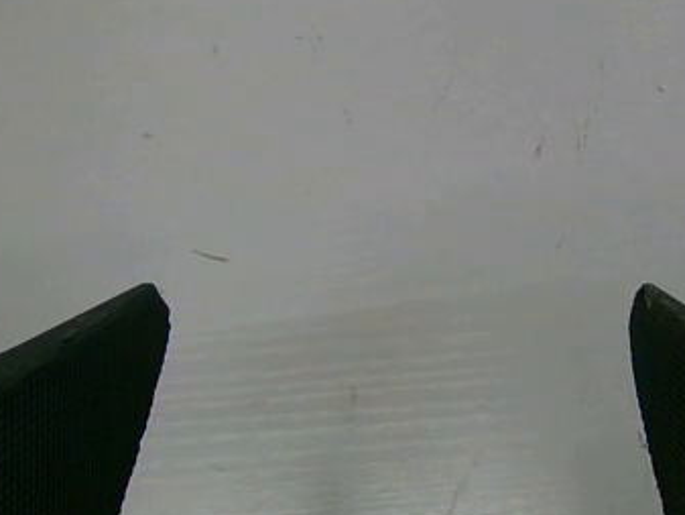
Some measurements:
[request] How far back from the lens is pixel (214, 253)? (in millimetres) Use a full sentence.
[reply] Measured from the camera, pixel (214, 253) is 270 mm away.
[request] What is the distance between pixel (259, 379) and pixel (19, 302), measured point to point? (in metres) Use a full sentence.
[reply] Pixel (259, 379) and pixel (19, 302) are 0.087 m apart.
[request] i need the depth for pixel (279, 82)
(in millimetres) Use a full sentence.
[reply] The distance between the lens and pixel (279, 82) is 299 mm.
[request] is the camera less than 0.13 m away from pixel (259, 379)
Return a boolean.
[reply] false
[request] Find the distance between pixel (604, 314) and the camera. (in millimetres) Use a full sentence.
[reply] Seen from the camera, pixel (604, 314) lies at a depth of 238 mm.
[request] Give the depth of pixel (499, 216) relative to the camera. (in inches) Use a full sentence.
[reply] Pixel (499, 216) sits 10.2 in from the camera.
